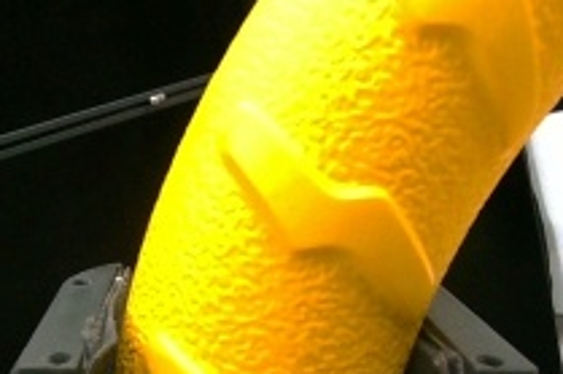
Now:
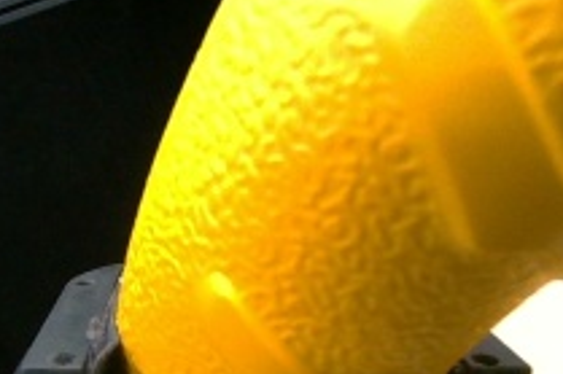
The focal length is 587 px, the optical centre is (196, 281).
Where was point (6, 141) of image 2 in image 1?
[13, 259]
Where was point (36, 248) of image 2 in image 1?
hidden
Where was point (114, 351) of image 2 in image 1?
on the gripper
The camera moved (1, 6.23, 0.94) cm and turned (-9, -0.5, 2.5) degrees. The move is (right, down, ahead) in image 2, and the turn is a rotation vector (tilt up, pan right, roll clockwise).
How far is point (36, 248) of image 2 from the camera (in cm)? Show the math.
Same point in image 1: hidden, so can't triangulate
Depth ≈ 118.0 cm
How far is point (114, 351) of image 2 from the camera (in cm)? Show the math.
Same point in image 1: it moves with the camera, so can't triangulate
Depth ≈ 8.5 cm
